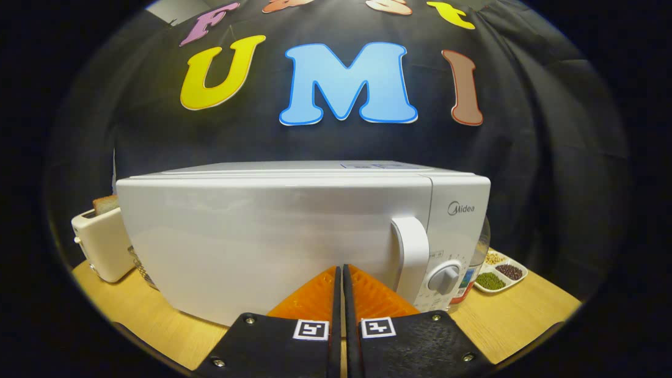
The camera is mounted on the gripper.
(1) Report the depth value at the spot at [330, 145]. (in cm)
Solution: The depth is 47.7 cm.
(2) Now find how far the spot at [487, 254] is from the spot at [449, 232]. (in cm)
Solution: roughly 34.7 cm
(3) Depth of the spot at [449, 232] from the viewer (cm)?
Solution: Approximately 14.9 cm.
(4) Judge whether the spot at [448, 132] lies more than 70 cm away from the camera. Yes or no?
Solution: No
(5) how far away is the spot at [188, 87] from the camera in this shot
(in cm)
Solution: It's about 43.5 cm away.
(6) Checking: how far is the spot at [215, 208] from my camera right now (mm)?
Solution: Somewhere near 131 mm.
